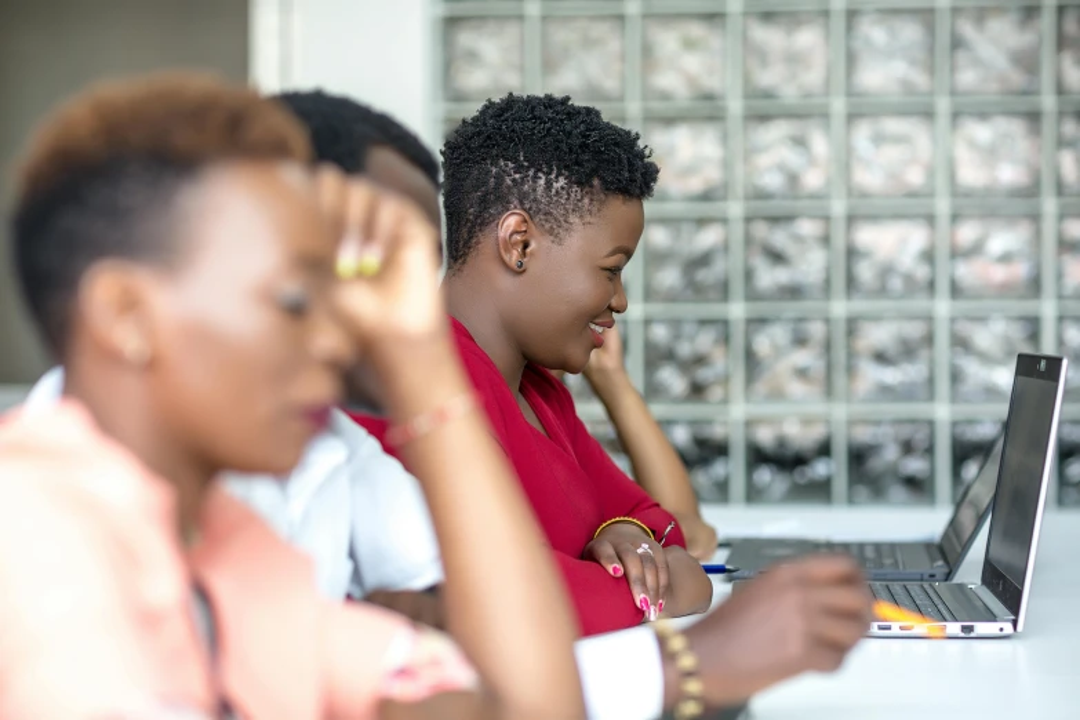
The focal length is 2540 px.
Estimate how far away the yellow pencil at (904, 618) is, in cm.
190.8
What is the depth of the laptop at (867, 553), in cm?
223.7
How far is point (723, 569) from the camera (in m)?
2.161
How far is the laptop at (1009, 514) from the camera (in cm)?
198.1
